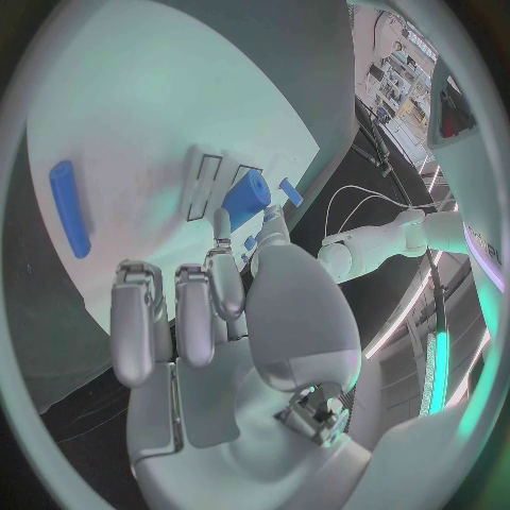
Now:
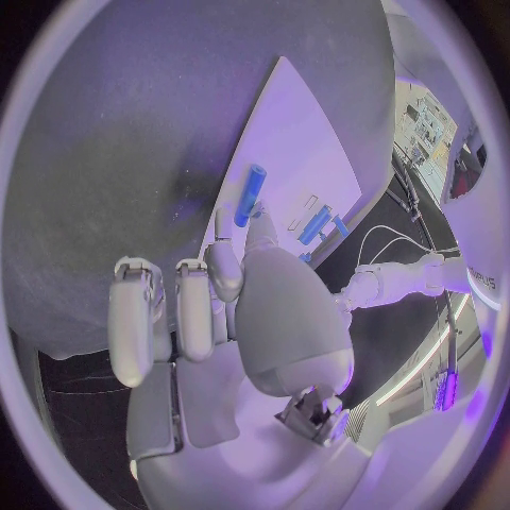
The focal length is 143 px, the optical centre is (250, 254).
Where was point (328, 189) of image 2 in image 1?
[251, 146]
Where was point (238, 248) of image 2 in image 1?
hidden
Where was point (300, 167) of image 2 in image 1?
[154, 121]
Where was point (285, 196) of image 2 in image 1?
[151, 179]
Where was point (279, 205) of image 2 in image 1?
[151, 196]
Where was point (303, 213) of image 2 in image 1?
[202, 193]
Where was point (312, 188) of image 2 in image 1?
[210, 149]
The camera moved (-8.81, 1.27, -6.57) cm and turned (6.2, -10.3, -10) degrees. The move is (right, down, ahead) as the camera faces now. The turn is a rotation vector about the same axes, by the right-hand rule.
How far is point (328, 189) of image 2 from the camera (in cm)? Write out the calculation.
Same point in image 1: (251, 146)
Lens distortion: too large to triangulate
Estimated depth: about 20.2 cm
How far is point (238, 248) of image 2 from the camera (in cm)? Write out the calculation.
Same point in image 1: hidden, so can't triangulate
Estimated depth: about 19.4 cm
